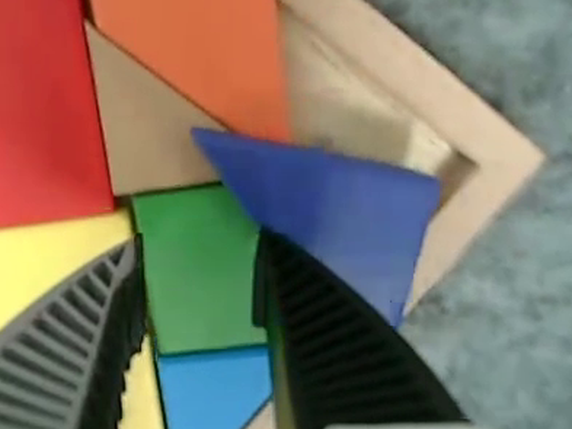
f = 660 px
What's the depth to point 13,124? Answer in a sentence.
That's 115 millimeters.
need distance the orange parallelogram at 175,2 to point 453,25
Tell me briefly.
Somewhere around 48 millimeters.
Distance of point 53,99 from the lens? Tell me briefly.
About 114 millimeters from the camera.
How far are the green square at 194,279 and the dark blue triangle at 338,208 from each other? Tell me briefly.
About 31 millimeters, straight-line.
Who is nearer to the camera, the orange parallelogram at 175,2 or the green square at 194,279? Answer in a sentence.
Pretty sure it's the orange parallelogram.
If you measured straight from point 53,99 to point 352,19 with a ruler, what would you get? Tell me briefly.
Around 54 millimeters, point to point.
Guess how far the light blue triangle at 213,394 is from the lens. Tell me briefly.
Around 140 millimeters.
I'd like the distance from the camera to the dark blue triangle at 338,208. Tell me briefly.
About 123 millimeters.
